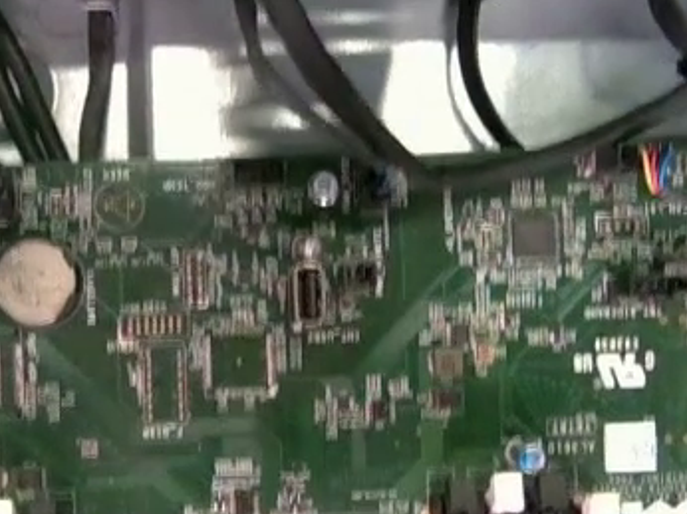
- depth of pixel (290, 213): 0.20 meters
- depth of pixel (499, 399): 0.20 meters
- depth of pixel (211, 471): 0.19 meters
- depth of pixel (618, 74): 0.23 meters
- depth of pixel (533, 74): 0.23 meters
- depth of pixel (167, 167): 0.19 meters
